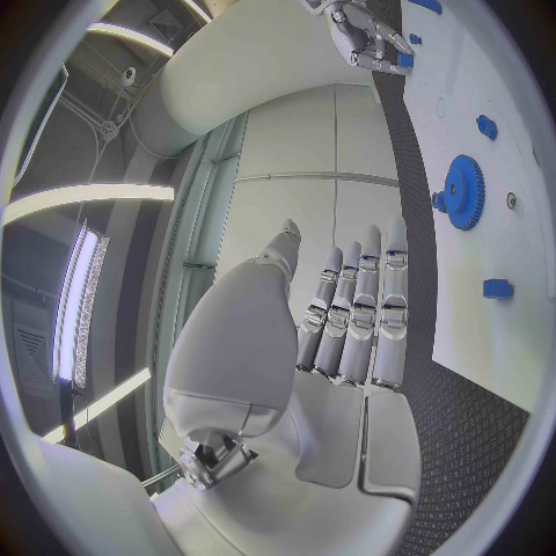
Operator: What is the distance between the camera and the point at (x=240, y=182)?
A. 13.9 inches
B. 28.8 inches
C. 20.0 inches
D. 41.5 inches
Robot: D
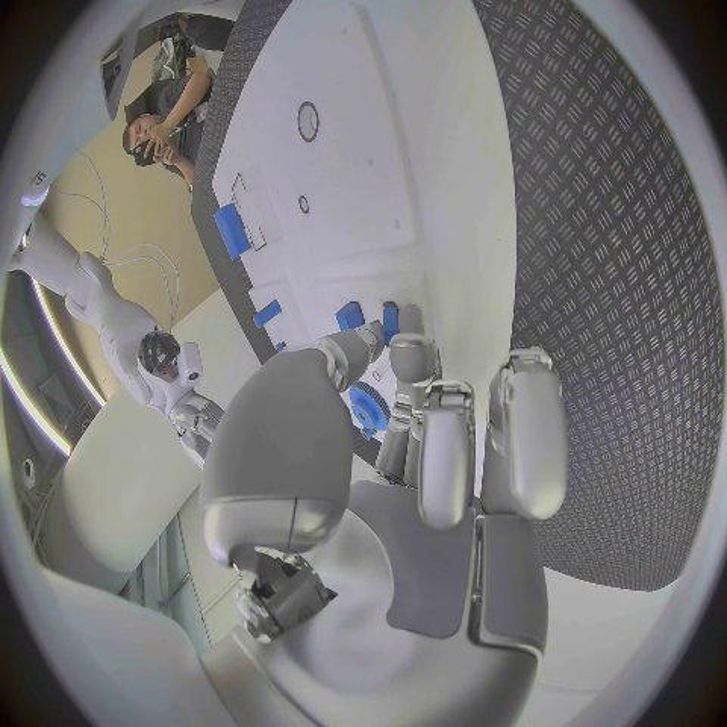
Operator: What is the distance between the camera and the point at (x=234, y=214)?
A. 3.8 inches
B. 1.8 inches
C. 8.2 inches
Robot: C
